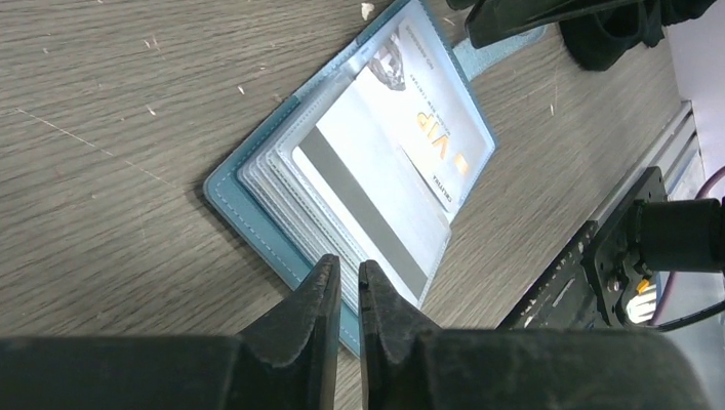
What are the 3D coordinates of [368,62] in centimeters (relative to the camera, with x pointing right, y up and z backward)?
(0.3, 6.2, -19.5)

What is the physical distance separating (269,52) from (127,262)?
0.310 ft

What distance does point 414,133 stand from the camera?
212 millimetres

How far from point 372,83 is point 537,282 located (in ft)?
0.633

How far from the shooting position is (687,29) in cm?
55.0

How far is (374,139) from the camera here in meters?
0.184

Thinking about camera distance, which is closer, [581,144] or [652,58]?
[581,144]

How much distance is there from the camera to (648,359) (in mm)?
34

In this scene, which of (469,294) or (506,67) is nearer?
(469,294)

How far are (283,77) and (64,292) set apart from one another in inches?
4.25

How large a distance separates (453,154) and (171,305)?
153mm

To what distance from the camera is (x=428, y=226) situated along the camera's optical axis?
0.664ft

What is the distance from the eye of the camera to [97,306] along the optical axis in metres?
0.129

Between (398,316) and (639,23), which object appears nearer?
(398,316)

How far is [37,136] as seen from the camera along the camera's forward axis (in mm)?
122

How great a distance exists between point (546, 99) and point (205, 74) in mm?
256

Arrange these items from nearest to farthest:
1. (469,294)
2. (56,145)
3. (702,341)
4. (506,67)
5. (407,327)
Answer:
(407,327)
(56,145)
(469,294)
(506,67)
(702,341)

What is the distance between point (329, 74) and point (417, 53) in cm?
5.5

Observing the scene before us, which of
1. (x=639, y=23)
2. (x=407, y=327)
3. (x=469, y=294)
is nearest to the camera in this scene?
(x=407, y=327)

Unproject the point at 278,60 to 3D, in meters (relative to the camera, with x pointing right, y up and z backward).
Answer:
(-0.034, 0.057, -0.177)

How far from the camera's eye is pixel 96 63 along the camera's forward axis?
0.439 feet

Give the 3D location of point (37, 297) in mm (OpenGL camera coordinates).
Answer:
(-90, -26, -119)

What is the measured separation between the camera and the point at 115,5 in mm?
138
